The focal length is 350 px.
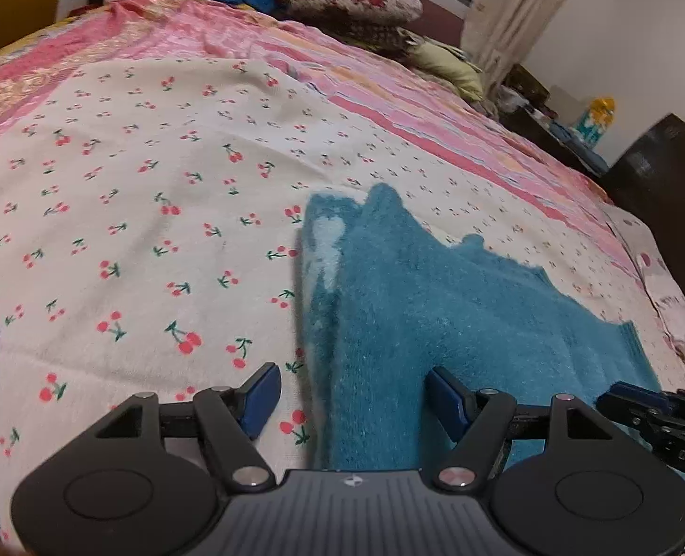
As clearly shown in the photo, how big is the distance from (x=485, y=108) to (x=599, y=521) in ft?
6.881

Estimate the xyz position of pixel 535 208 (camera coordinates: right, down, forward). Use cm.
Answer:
(33.2, -12.3, 53.7)

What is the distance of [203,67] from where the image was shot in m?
0.294

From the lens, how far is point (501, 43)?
4.940 ft

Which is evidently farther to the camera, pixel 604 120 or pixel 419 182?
pixel 604 120

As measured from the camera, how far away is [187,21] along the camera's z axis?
1.667 ft

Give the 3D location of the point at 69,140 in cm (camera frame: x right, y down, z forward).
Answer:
(-21.6, -11.1, 20.0)

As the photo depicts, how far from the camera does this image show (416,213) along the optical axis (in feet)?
1.070

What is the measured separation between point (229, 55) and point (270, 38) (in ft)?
0.739

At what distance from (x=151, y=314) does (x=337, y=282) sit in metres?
0.091

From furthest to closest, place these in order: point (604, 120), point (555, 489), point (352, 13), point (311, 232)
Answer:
point (604, 120)
point (352, 13)
point (311, 232)
point (555, 489)

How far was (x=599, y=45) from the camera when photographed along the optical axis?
1.319 meters

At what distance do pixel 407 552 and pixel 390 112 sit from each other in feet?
1.845

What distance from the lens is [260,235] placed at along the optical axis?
0.216m

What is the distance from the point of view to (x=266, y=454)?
131 mm

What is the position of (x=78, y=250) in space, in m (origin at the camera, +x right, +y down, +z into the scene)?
(-0.143, -0.016, 0.151)

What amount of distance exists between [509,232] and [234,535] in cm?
44.8

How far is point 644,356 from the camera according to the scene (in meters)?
0.299

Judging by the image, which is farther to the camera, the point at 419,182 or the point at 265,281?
the point at 419,182

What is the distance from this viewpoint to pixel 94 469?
50mm

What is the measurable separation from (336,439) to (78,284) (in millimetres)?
143

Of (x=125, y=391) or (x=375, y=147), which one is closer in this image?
(x=125, y=391)

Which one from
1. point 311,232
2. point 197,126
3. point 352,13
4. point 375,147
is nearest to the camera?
point 311,232
